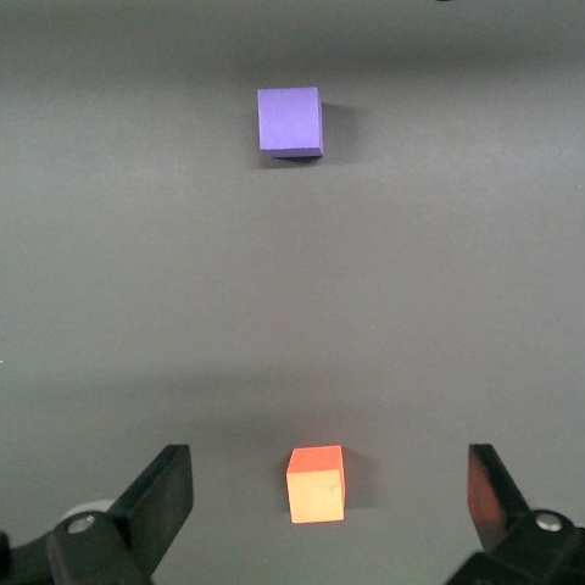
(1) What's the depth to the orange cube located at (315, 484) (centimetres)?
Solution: The orange cube located at (315, 484) lies at roughly 53.2 cm from the camera.
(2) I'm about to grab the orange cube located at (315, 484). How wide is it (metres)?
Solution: To grasp the orange cube located at (315, 484), the gripper must open about 0.066 m.
